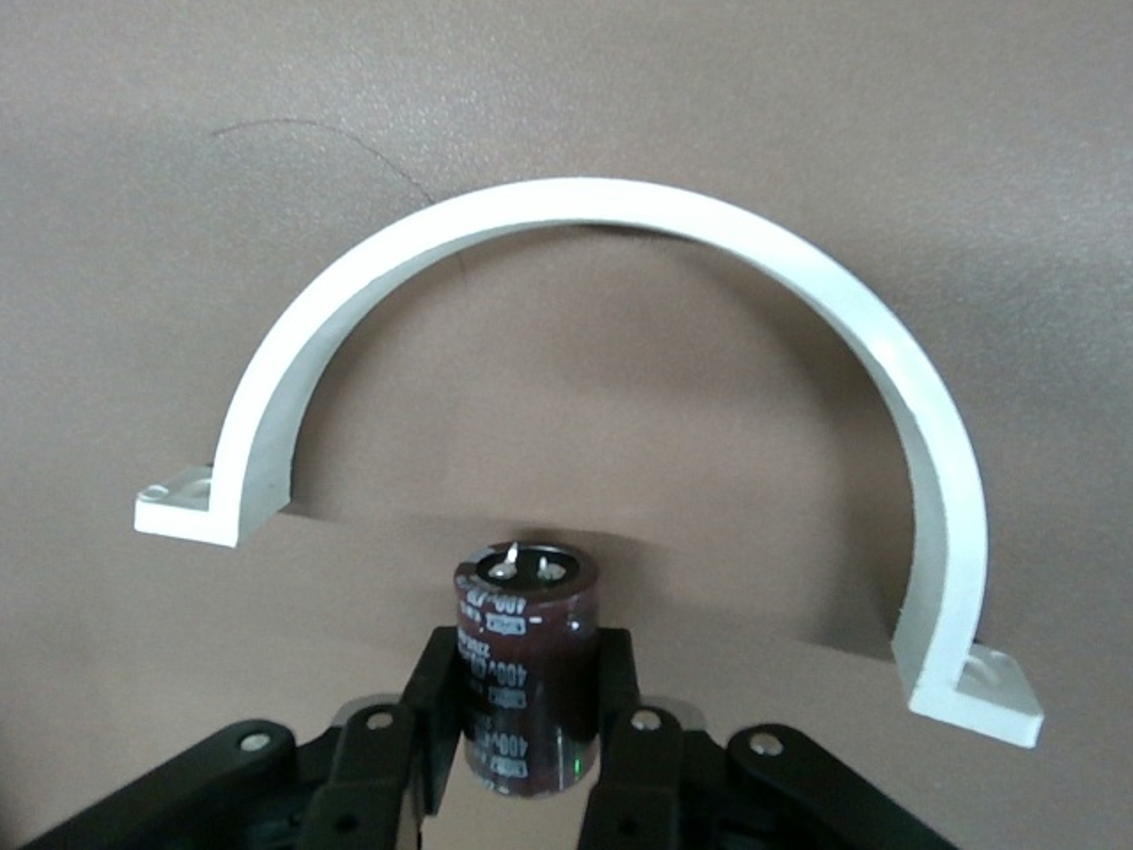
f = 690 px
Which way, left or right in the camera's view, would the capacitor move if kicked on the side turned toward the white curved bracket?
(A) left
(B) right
A
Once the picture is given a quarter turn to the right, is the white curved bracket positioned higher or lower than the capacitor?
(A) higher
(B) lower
B
